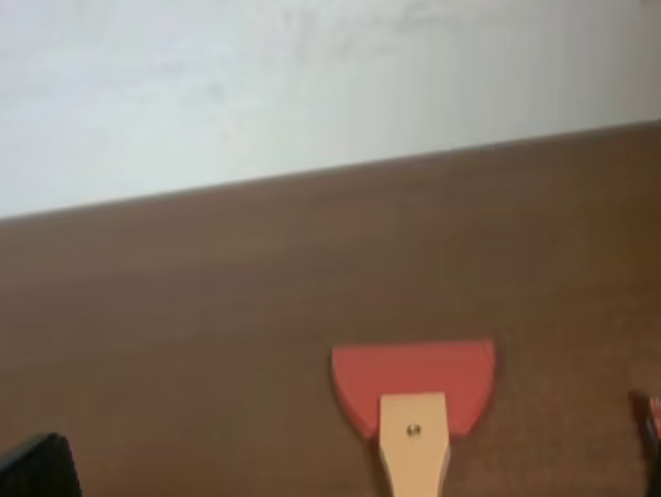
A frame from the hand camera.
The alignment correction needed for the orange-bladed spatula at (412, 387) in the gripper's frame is 1.2 inches to the right and 5.4 inches down.
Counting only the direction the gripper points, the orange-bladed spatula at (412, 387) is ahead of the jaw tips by 7.8 inches.
